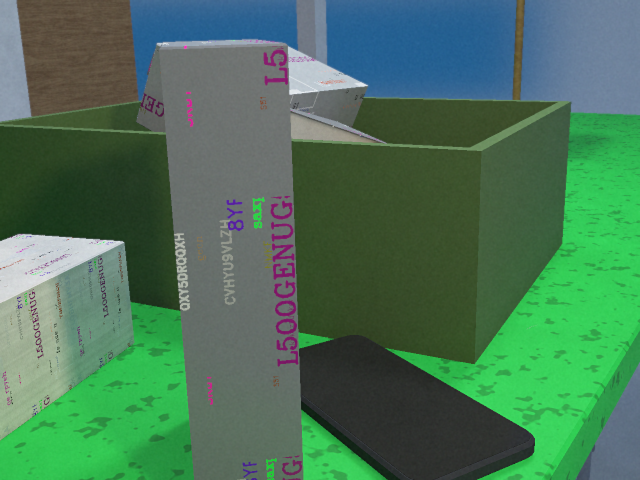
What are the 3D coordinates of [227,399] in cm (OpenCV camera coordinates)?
(-3.3, 5.8, 27.4)

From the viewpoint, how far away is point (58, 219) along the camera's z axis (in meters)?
0.547

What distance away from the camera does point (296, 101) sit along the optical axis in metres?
0.552

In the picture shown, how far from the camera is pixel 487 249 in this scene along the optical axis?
423 mm

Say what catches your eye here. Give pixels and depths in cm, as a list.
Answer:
- box (235,254): 26.0 cm

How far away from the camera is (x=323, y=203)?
0.442 meters

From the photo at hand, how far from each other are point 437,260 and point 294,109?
19.1 centimetres

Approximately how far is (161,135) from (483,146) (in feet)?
0.674

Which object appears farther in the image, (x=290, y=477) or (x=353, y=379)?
(x=353, y=379)

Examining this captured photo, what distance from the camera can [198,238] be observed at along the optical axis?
0.256 meters

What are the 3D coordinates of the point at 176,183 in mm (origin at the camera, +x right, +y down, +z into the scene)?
(-47, -19, 250)

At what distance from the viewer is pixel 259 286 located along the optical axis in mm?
265

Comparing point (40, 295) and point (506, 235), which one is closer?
point (40, 295)

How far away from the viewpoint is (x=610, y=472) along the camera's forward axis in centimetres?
195.2

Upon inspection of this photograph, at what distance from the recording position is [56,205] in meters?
0.545

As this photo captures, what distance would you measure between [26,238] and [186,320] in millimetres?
235

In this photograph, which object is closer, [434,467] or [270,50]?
[270,50]

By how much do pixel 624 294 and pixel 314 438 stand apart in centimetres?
27.9
